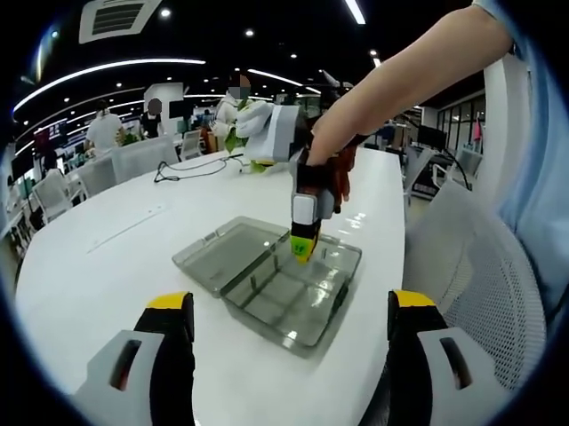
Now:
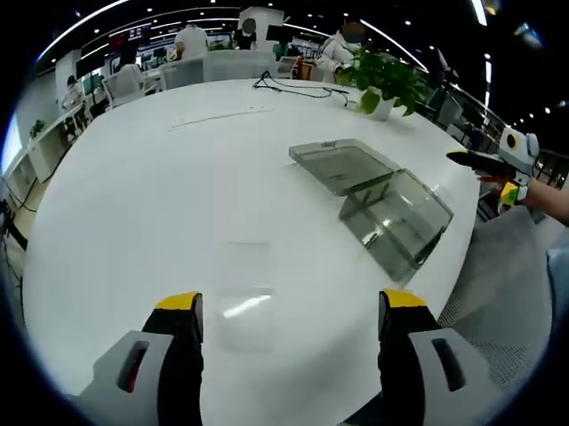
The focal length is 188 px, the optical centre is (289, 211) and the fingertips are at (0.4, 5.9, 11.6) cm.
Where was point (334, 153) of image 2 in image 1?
[218, 243]
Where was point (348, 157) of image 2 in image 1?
[232, 242]
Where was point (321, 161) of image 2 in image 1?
[202, 261]
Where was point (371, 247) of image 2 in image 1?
[274, 331]
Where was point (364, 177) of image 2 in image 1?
[242, 266]
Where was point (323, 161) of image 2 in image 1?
[204, 260]
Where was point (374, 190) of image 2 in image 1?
[259, 272]
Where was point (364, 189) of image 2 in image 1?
[245, 278]
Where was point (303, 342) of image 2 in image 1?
out of view
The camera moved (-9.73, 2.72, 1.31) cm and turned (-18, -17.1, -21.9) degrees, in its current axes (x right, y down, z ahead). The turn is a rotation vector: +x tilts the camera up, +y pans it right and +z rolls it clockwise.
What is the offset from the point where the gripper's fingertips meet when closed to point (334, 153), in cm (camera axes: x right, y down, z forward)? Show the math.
Match in image 1: (218, 243)
Lens distortion: too large to triangulate
Estimated depth ≈ 29.2 cm
Right of the camera ≈ 7.5 cm
Down from the camera ≈ -9.5 cm
From the fingertips = (right, down, depth) − fingertips = (7.5, -9.5, 29.2) − (0.4, 5.9, 11.6) = (7.1, -15.4, 17.6) cm
Between the fingers? no
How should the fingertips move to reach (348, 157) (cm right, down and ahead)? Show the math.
Match in image 1: (232, 242)
Lens distortion: too large to triangulate
Estimated depth ≈ 29.3 cm
Right of the camera ≈ 9.8 cm
Down from the camera ≈ -9.0 cm
From the fingertips = (right, down, depth) − fingertips = (9.8, -9.0, 29.3) − (0.4, 5.9, 11.6) = (9.4, -14.9, 17.7) cm
Between the fingers? no
